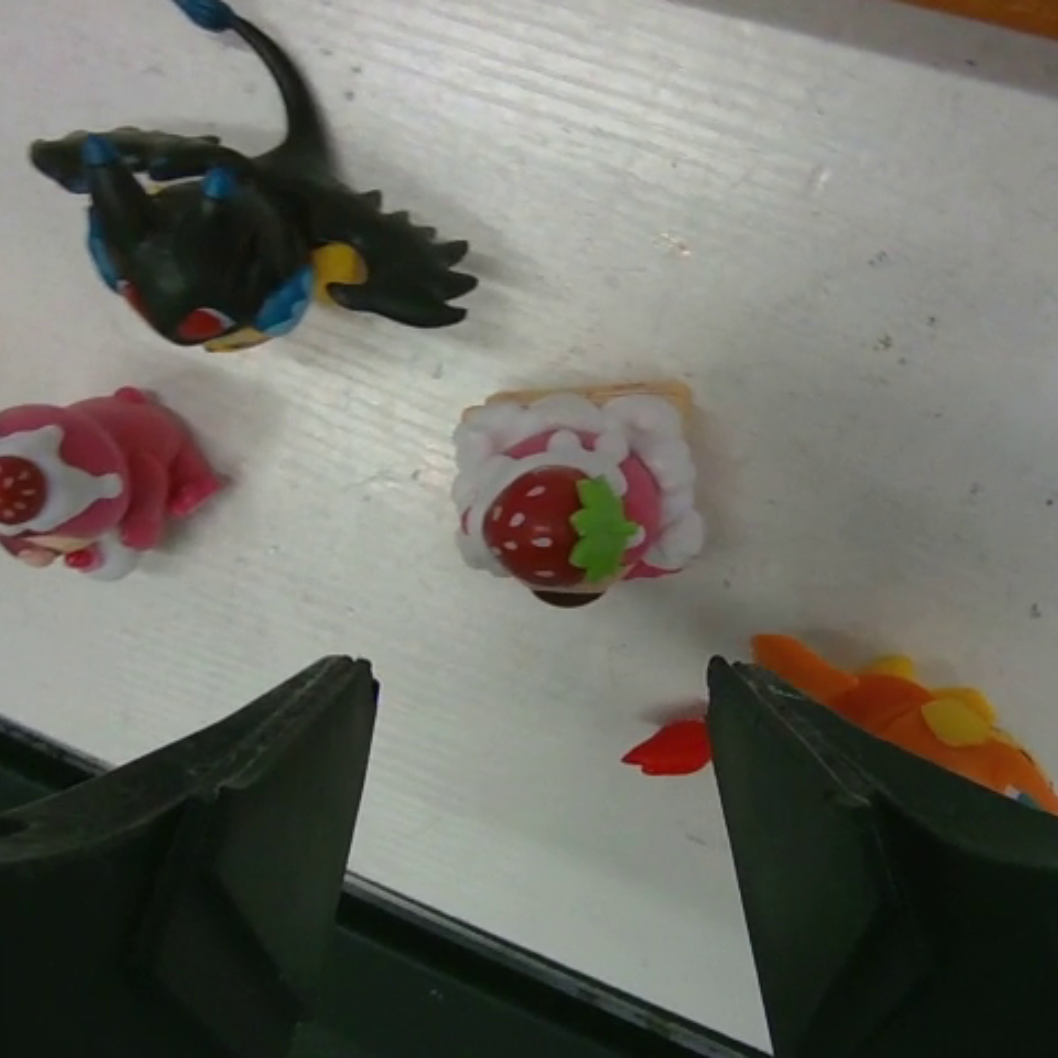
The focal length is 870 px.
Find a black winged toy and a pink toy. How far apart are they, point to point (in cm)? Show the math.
Black winged toy: pixel (221, 247), depth ≈ 15.0 cm
Pink toy: pixel (78, 483), depth ≈ 17.9 cm
Gap in the image plane ≈ 5.7 cm
Depth gap = 17.9 - 15.0 = 2.9 cm
Distance = sqrt(gap in the image plane^2 + depth gap^2) = sqrt(5.7^2 + 2.9^2) = 6.4 cm
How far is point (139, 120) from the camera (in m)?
0.204
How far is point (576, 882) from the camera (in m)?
0.241
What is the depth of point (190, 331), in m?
0.159
